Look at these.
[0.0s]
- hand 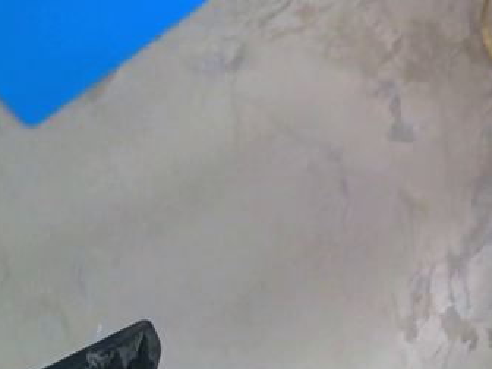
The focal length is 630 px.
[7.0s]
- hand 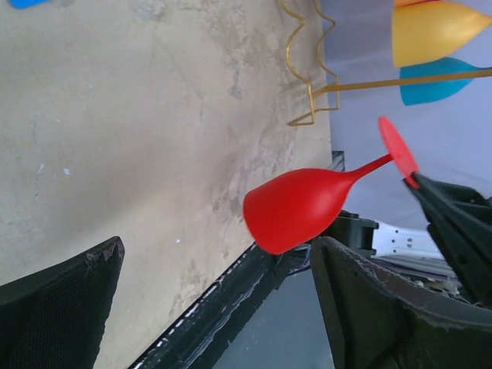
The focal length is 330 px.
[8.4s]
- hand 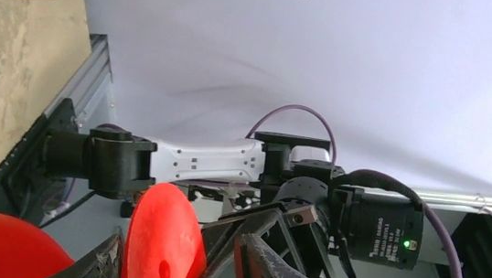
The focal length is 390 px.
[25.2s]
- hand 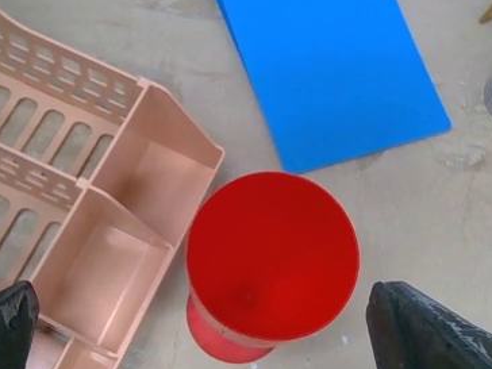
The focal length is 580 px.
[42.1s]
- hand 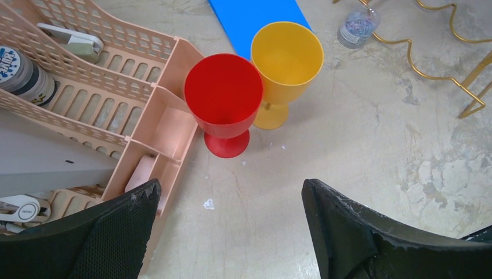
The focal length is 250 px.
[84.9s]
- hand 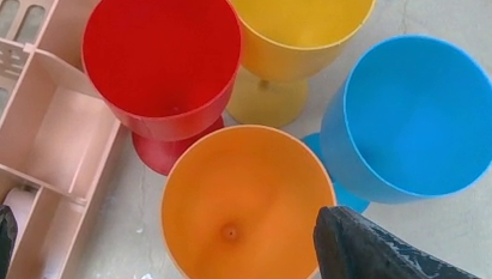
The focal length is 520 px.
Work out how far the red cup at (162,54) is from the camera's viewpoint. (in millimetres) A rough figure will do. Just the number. 324
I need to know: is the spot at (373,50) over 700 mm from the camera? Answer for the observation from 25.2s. No.
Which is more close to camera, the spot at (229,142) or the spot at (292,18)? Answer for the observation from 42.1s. spot at (229,142)
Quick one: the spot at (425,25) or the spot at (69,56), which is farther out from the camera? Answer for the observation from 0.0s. spot at (425,25)
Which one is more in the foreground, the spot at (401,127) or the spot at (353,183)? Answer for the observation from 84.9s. spot at (353,183)
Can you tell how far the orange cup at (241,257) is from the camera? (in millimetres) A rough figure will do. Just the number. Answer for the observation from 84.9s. 321
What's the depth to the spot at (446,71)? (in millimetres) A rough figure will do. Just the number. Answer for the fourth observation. 532
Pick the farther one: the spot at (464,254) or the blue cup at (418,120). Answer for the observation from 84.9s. spot at (464,254)
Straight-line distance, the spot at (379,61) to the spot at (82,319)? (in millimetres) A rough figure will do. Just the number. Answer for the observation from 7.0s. 785
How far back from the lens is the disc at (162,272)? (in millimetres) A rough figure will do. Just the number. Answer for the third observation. 155
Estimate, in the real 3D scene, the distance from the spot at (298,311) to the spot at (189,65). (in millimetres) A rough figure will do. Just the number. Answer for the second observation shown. 564
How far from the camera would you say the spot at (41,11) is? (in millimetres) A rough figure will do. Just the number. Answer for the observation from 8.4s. 504
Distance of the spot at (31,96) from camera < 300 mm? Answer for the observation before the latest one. No.
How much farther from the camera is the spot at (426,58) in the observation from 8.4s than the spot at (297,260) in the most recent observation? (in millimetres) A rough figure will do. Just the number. 485
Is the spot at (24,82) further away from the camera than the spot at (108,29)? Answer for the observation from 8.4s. No.
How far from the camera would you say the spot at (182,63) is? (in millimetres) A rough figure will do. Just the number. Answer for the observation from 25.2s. 496
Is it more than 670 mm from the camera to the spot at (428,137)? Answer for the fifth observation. No.
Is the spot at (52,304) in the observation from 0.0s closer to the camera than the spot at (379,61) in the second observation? Yes.
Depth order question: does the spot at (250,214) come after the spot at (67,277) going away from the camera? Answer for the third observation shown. Yes.
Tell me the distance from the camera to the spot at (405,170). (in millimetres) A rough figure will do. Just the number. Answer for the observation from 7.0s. 287
